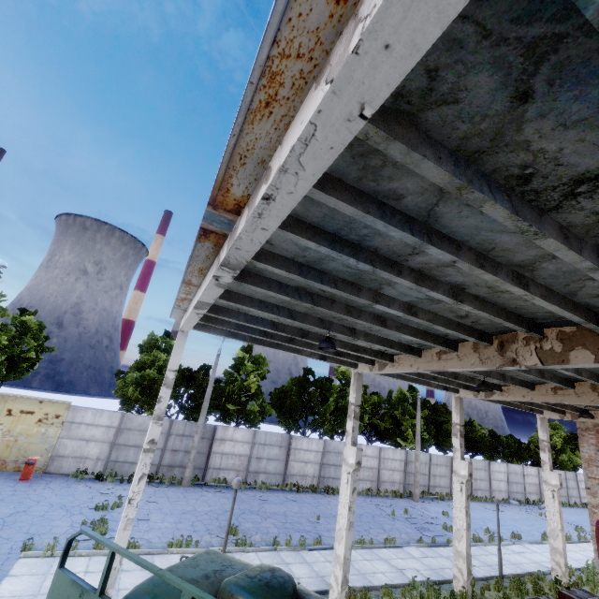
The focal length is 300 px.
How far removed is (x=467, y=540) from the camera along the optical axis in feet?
40.5

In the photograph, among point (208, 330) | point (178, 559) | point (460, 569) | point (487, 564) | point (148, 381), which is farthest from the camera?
point (148, 381)

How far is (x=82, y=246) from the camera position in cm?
7900

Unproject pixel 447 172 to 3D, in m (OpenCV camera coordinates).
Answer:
(1.30, -1.11, 2.63)

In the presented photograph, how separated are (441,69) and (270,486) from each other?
83.8 feet

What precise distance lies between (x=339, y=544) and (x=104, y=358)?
3317 inches

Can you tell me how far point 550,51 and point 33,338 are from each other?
40.7 meters

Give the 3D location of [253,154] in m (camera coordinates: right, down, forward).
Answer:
(-0.42, -1.32, 2.73)

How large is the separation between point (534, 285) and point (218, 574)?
20.3 ft

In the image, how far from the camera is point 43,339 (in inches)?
1188

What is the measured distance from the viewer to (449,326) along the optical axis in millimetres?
6977

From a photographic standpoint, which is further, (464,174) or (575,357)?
(575,357)

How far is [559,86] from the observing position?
81.7 inches

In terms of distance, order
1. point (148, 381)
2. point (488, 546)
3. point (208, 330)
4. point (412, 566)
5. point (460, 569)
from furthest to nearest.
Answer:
point (148, 381) > point (488, 546) > point (412, 566) > point (460, 569) > point (208, 330)

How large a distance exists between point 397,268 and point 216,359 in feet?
62.4

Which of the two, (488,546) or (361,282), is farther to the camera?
(488,546)

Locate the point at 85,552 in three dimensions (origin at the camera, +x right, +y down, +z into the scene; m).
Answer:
(-7.31, 8.66, 10.24)

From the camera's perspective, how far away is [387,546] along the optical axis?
1517 cm

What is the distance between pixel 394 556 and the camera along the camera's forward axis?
1436 cm

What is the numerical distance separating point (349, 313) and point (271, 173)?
194 inches

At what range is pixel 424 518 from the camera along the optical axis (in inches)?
826

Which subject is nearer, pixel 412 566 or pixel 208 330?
pixel 208 330

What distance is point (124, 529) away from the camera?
7.68 metres
